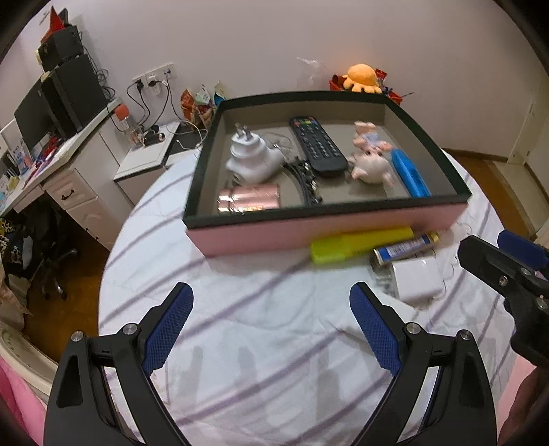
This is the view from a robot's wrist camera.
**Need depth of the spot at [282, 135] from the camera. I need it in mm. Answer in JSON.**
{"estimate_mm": 300}

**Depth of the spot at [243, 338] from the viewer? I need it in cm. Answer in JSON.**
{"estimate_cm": 15.3}

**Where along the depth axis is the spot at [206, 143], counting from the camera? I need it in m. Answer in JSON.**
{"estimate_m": 0.223}

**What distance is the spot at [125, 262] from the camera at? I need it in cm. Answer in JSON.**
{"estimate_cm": 20.3}

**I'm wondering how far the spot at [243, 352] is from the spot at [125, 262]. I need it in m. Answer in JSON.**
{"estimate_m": 0.168}

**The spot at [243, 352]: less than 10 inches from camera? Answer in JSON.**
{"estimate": true}

